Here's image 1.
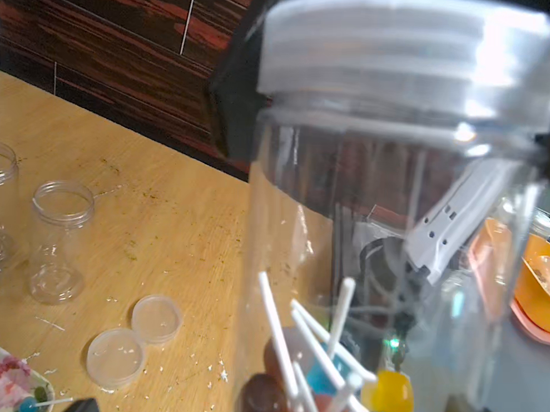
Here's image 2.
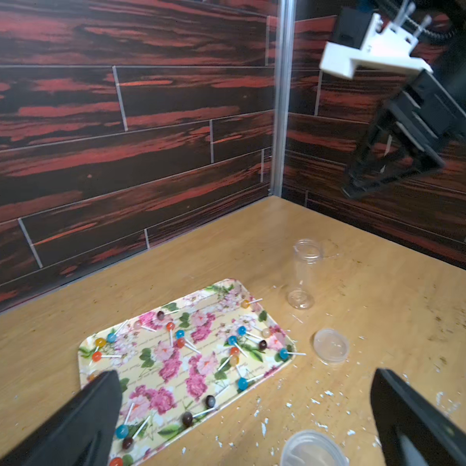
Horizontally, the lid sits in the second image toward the right.
